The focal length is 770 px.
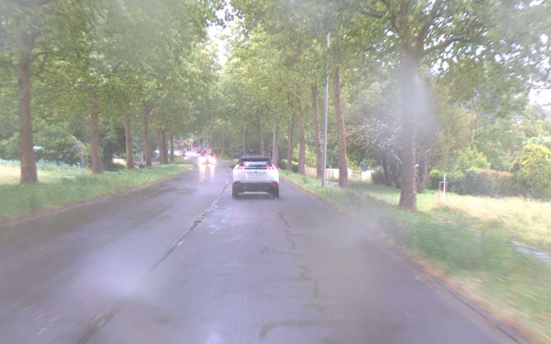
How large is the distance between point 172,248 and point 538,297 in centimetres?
695

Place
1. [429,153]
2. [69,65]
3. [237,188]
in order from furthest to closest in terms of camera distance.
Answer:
[429,153] > [69,65] > [237,188]

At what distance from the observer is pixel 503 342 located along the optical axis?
7.37 metres

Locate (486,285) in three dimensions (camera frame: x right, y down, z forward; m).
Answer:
(2.48, 1.27, 9.00)

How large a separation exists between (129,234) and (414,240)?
6214 millimetres

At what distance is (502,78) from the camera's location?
72.4ft

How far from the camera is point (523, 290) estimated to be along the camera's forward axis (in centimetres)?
858

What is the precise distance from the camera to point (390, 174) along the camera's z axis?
76.6 metres

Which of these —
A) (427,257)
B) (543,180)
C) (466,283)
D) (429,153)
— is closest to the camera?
(466,283)

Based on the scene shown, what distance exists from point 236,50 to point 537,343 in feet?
149

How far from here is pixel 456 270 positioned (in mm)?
9999

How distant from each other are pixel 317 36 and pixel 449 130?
38.2 m

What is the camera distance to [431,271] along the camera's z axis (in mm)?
10653

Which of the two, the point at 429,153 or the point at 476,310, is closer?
the point at 476,310

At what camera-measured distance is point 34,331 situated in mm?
6707

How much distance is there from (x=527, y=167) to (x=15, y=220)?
1824 inches

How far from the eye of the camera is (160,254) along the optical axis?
12.2 meters

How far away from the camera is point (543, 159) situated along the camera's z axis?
56446mm

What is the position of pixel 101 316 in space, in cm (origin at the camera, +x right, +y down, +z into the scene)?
(-168, 133, 752)

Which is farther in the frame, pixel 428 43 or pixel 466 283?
pixel 428 43

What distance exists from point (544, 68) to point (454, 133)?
38711 mm

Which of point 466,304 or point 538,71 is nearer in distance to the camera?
point 466,304

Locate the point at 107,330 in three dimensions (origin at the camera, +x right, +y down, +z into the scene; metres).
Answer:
(-1.49, 1.33, 6.86)
